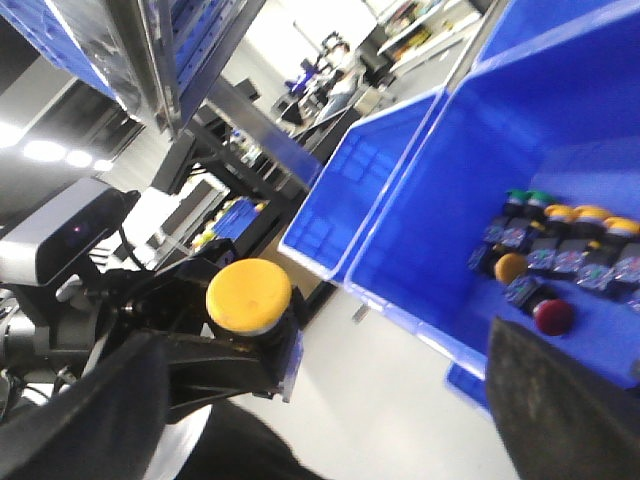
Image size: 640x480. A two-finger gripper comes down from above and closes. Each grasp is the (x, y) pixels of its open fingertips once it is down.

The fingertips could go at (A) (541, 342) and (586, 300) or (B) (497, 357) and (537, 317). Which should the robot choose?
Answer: A

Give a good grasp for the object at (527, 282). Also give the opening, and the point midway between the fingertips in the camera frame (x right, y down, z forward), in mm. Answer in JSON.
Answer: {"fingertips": [[508, 306], [577, 312]], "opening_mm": 90, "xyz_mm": [235, 85, 523]}

